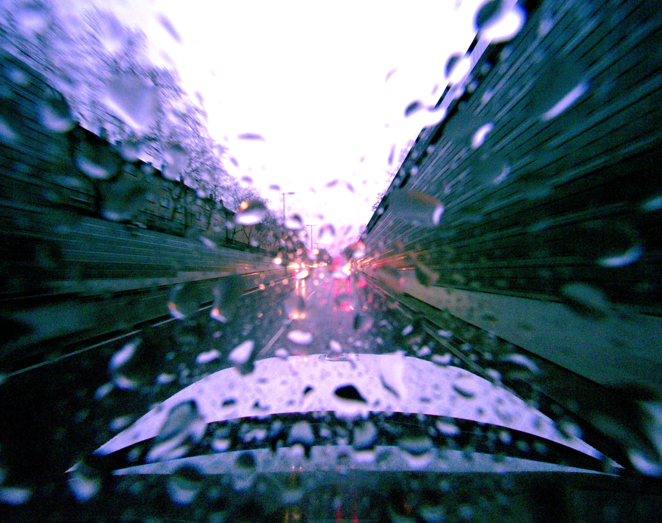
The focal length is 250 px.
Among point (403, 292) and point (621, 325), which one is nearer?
point (621, 325)

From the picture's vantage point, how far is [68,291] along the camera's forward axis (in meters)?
4.85

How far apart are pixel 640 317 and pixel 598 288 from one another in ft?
1.54

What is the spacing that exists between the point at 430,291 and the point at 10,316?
8950 millimetres

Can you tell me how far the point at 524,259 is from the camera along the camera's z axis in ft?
12.4

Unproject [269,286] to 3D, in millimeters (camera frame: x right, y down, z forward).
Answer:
(-4257, 1707, 16001)

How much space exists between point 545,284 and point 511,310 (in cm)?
75

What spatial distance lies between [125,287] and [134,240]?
321 centimetres

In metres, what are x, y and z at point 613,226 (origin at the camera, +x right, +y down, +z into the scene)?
(2.86, -0.34, 2.55)

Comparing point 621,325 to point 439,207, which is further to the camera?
point 439,207

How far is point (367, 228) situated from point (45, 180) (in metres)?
23.9

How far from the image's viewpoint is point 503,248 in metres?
4.26

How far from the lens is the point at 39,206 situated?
4.57 meters

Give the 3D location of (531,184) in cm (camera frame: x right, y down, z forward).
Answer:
(286, -108, 362)

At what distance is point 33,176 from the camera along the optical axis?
446cm

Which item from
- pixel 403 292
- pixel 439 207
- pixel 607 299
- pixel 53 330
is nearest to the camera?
pixel 607 299

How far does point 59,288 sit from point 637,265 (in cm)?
855

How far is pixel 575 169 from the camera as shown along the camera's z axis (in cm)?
292

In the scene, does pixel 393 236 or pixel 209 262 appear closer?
pixel 393 236

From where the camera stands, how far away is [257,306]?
28.9 feet

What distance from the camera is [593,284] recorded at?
277cm

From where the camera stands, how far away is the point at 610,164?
2571 millimetres

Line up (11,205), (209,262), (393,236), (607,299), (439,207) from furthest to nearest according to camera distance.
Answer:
(209,262), (393,236), (439,207), (11,205), (607,299)
